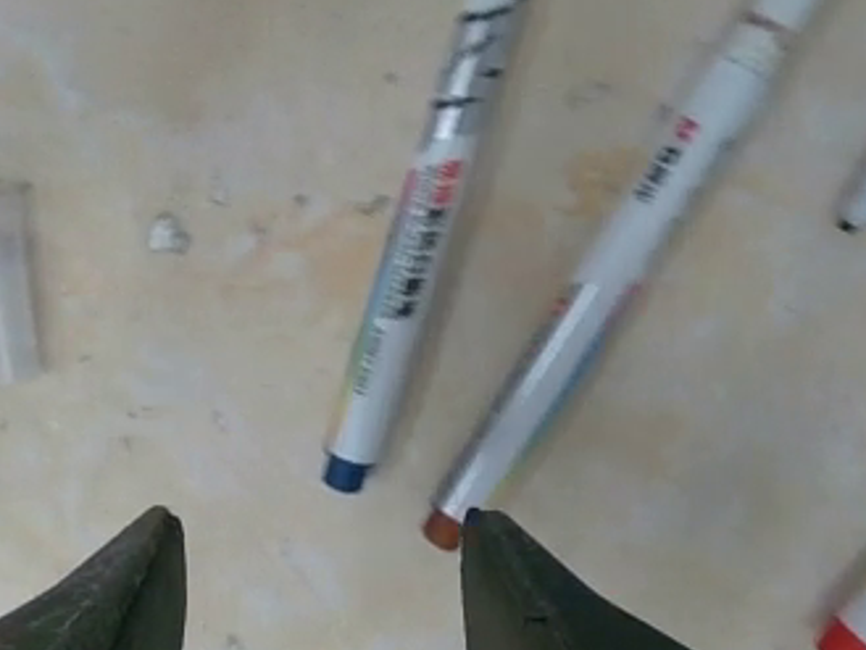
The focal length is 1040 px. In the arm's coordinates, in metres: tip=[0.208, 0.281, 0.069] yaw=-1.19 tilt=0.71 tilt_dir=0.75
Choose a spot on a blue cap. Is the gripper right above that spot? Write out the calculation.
Blue cap: pixel (343, 477)
Spot straight below the gripper: (415, 430)
Error right in the image ≈ -0.012 m
Error up in the image ≈ -0.008 m
Image right, in the arm's axes = (cos(yaw), sin(yaw)) = (cos(-1.19), sin(-1.19)) = (0.372, -0.928)
Image up, in the arm's axes = (-sin(yaw), cos(yaw)) = (0.928, 0.372)
Move = error right * image right + error up * image up = -0.012 * (0.372, -0.928) + (-0.008) * (0.928, 0.372) = (-0.012, 0.008) m
New position = tip + move = (0.208, 0.281) + (-0.012, 0.008) = (0.196, 0.289) m
Distance to move = sqrt((-0.012)^2 + 0.008^2) = 0.014 m
Lined up (within 0.02 m)? 0.014 < 0.02, so yes
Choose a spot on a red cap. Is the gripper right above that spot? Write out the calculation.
Red cap: pixel (840, 648)
Spot straight below the gripper: (415, 430)
Error right in the image ≈ 0.080 m
Error up in the image ≈ -0.032 m
Image right, in the arm's axes = (cos(yaw), sin(yaw)) = (cos(-1.19), sin(-1.19)) = (0.372, -0.928)
Image up, in the arm's axes = (-sin(yaw), cos(yaw)) = (0.928, 0.372)
Move = error right * image right + error up * image up = 0.080 * (0.372, -0.928) + (-0.032) * (0.928, 0.372) = (0.000, -0.086) m
New position = tip + move = (0.208, 0.281) + (0.000, -0.086) = (0.208, 0.195) m
Distance to move = sqrt(0.000^2 + (-0.086)^2) = 0.086 m
Lined up (within 0.02 m)? 0.086 >= 0.02, so no
